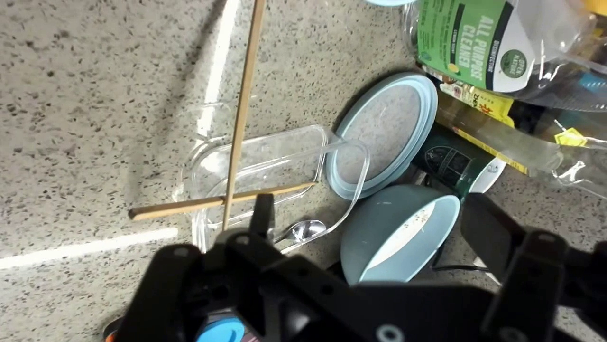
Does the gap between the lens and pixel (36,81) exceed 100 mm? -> Yes
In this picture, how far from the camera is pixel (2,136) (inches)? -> 8.5
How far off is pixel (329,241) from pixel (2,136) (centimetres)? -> 43.1
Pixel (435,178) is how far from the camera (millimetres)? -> 541
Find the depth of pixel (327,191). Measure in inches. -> 18.5
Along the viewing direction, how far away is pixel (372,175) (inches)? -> 20.2
